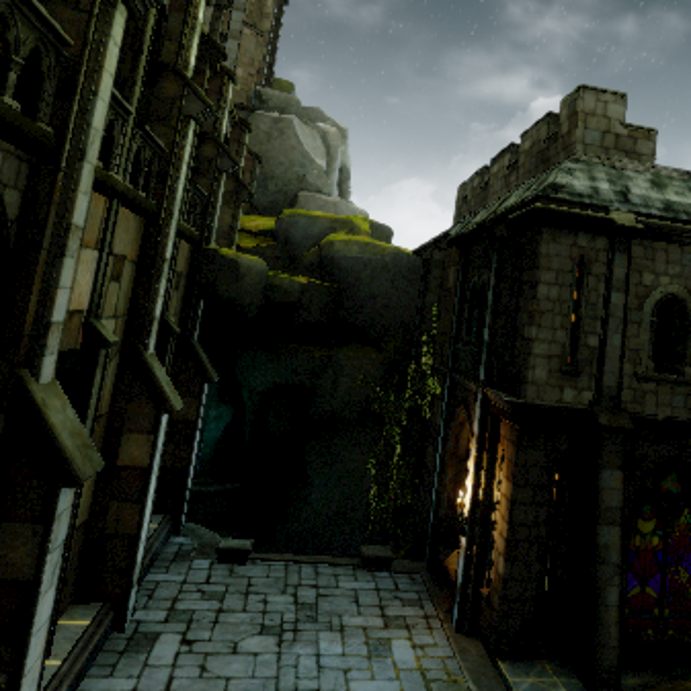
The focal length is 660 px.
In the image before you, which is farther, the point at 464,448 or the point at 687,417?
the point at 464,448

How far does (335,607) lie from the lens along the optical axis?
17.4 metres

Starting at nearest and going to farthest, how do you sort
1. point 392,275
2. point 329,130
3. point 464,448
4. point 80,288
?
point 80,288, point 464,448, point 392,275, point 329,130

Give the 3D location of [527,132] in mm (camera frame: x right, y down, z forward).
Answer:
(5746, -6752, 19343)

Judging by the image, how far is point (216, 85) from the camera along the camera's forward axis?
68.4 feet

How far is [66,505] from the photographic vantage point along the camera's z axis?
32.7ft

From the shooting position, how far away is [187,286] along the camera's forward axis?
69.6ft

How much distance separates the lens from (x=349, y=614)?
56.1 feet

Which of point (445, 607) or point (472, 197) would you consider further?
point (472, 197)

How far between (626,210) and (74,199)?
11218mm

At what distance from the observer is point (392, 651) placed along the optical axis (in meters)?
15.4

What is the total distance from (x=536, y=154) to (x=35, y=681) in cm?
1593

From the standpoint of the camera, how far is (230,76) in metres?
20.8

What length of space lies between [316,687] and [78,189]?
33.1 ft

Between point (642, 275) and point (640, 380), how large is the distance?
2.33 metres

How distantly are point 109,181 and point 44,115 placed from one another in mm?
2718

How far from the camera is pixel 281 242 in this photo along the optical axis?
28.9 m

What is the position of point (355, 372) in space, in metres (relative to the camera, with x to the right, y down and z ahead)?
(0.54, 0.83, 25.97)

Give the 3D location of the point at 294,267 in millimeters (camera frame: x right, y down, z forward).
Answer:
(-2036, -3475, 28333)

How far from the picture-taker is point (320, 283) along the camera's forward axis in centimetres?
2652

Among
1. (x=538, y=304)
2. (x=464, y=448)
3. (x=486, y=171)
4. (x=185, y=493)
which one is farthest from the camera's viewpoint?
(x=486, y=171)

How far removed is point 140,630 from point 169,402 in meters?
4.65

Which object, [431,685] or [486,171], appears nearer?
[431,685]
